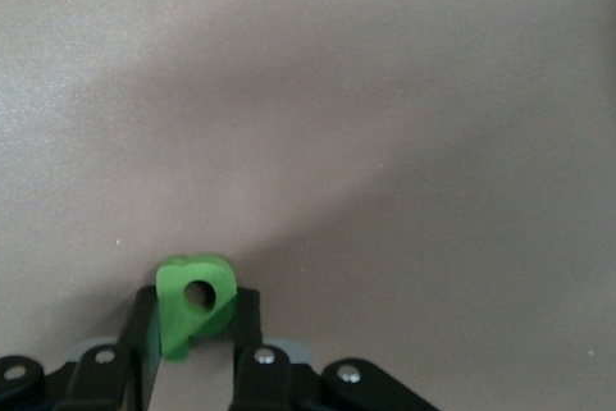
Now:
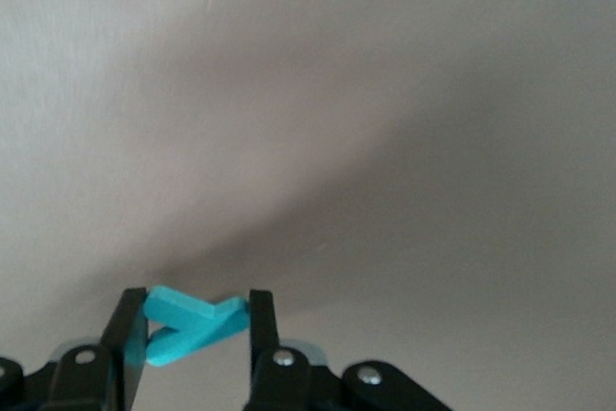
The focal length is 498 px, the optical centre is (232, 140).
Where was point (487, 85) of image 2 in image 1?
[390, 334]
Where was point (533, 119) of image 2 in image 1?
[435, 367]
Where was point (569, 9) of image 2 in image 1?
[471, 267]
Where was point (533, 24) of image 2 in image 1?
[436, 280]
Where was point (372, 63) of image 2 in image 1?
[277, 309]
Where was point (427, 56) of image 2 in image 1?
[332, 305]
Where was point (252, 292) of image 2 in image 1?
on the gripper
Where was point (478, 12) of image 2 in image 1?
[383, 266]
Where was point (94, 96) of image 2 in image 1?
out of view
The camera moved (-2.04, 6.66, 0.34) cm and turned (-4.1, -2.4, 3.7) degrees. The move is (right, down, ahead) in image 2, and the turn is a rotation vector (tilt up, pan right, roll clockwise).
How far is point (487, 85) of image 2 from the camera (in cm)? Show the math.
In image 1: (390, 334)
Lens distortion: small
Corrected for the turn = (390, 334) rotated by (4.1, 2.4, -3.7) degrees = (420, 285)
Shift in y = 285 - 85 = 200 px
Pixels from centre = 285 - 140 = 145 px
Depth = (focal length · move down - pixels from centre · move ahead) / shift = (498 · 6.66 - 145 · 0.34) / 200 = (3316.68 - 49.3) / 200 = 3267.38 / 200 = 16.3 cm
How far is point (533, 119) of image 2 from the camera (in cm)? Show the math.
In image 1: (435, 367)
Lens distortion: small
Corrected for the turn = (435, 367) rotated by (4.1, 2.4, -3.7) degrees = (467, 315)
Shift in y = 315 - 119 = 196 px
Pixels from centre = 315 - 140 = 175 px
Depth = (focal length · move down - pixels from centre · move ahead) / shift = (498 · 6.66 - 175 · 0.34) / 196 = (3316.68 - 59.5) / 196 = 3257.18 / 196 = 16.6 cm
